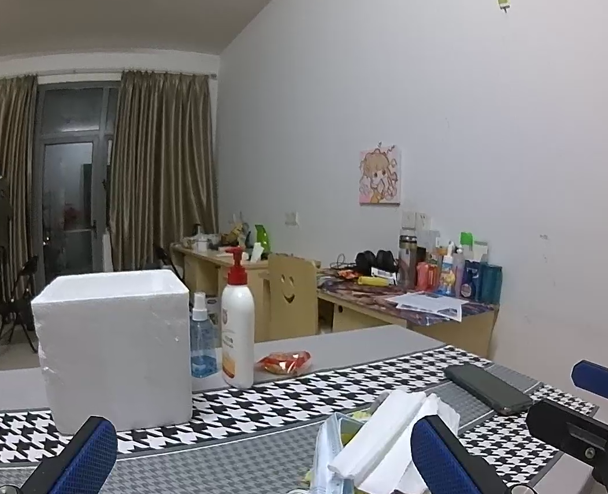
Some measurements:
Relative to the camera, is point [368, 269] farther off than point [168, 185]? Nope.
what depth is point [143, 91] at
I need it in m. 3.45 m.
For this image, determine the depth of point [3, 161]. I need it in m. 2.66 m.
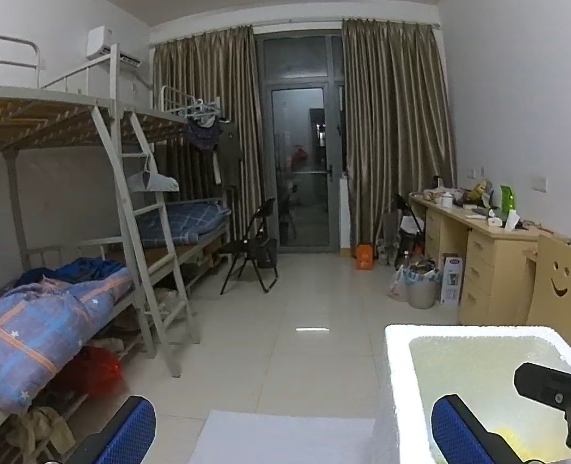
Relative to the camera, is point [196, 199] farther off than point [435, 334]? Yep.
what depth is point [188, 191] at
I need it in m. 3.75 m.
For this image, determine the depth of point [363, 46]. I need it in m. 3.24 m.
